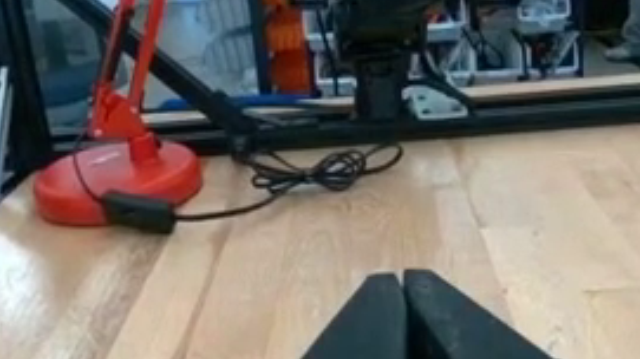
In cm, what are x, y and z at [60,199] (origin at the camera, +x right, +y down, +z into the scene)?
(-21.7, 1.7, 63.7)

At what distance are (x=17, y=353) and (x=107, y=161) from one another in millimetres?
250

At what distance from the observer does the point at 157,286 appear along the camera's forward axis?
0.52 meters

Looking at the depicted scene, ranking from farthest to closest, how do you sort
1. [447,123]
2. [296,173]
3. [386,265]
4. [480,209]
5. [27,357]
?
1. [447,123]
2. [296,173]
3. [480,209]
4. [386,265]
5. [27,357]

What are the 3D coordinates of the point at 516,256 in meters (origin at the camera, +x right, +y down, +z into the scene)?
(0.131, 0.051, 0.513)

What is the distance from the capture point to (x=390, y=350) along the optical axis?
0.256 feet

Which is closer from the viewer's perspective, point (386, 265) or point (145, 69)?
point (386, 265)

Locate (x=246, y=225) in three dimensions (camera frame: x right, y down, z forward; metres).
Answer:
(-0.058, 0.036, 0.602)

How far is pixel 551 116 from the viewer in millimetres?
749

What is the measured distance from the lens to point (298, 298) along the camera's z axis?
48.6 cm

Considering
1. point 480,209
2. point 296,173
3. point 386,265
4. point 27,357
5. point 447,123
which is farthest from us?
point 447,123

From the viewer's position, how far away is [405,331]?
0.278 feet

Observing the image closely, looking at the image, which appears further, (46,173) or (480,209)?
(46,173)

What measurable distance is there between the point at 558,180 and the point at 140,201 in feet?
1.11

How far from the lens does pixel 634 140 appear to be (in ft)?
2.31

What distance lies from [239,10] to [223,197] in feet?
7.86

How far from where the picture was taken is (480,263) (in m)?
0.51

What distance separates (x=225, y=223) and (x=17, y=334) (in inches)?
7.31

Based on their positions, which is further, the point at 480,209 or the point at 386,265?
the point at 480,209

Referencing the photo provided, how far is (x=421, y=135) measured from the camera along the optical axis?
75.6cm

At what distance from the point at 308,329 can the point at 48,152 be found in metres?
0.45

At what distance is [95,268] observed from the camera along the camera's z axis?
1.835 feet

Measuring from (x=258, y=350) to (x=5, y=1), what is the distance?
47.2 cm
